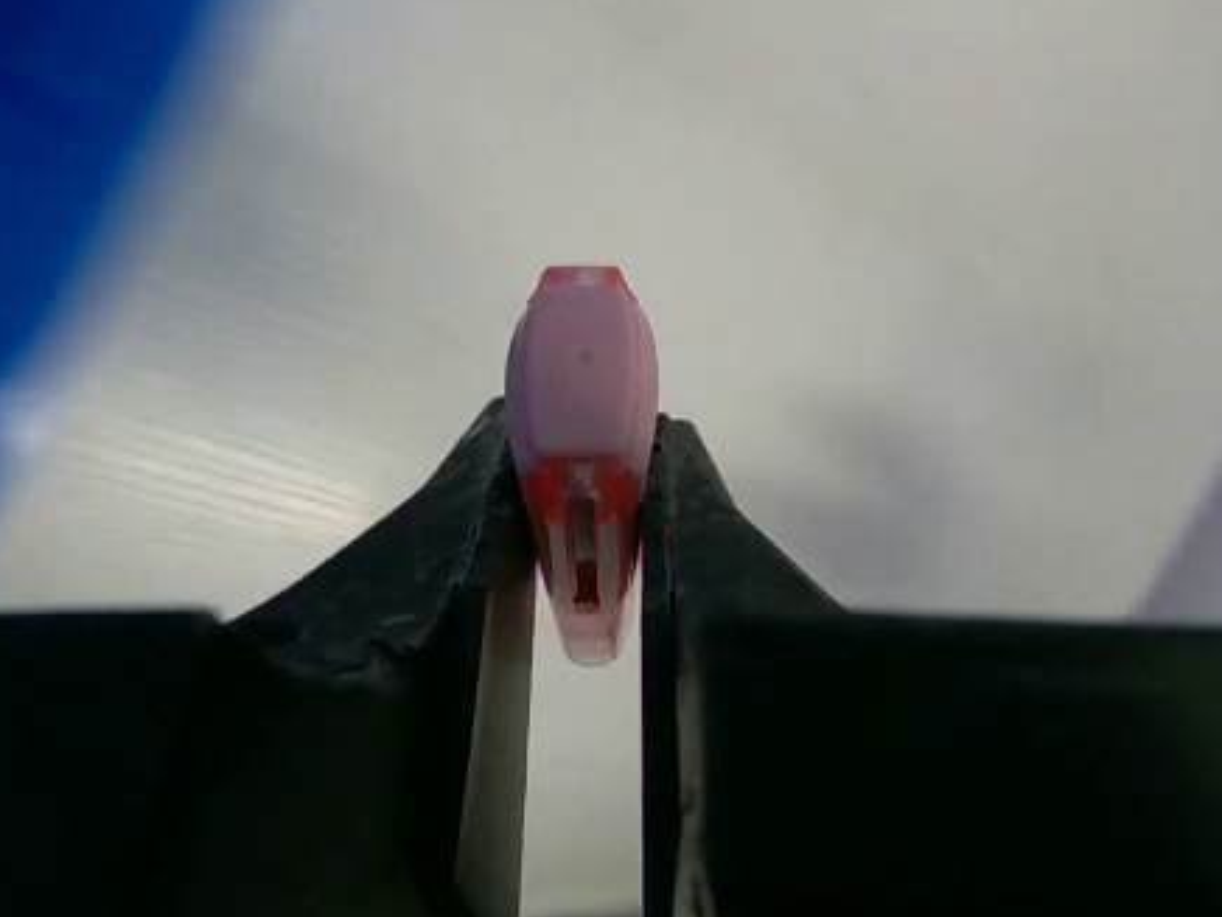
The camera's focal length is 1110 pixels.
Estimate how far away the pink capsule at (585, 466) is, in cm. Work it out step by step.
True size ≈ 1.2 cm
Endpoints: (517, 466), (646, 466)
Size in the image = 646 - 517 = 129 px
Distance = focal length · true size / size in the image = 1110 · 1.2 / 129 = 10.3 cm
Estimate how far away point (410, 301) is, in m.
0.326
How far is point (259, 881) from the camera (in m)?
0.047
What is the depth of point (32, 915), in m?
0.031
